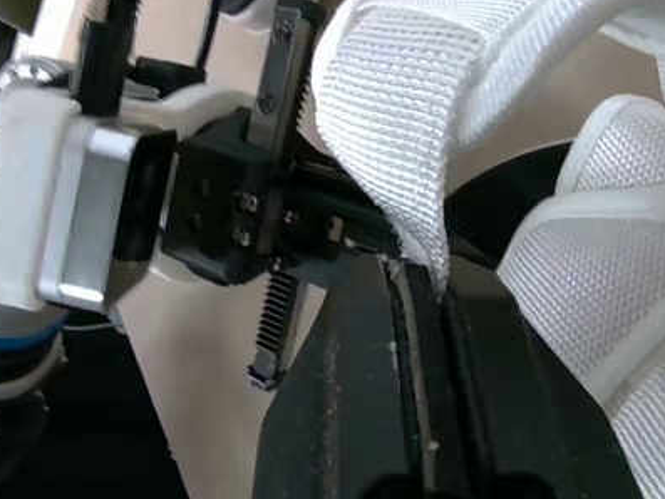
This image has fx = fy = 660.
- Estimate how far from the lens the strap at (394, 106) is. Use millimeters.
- 80 millimeters
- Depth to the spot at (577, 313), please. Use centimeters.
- 11.9 centimeters
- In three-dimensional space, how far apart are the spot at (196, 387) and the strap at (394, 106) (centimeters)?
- 27.9 centimeters
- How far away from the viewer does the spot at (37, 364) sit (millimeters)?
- 313 millimeters
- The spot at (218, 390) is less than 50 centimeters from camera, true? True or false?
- True
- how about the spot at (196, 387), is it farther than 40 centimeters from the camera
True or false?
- False
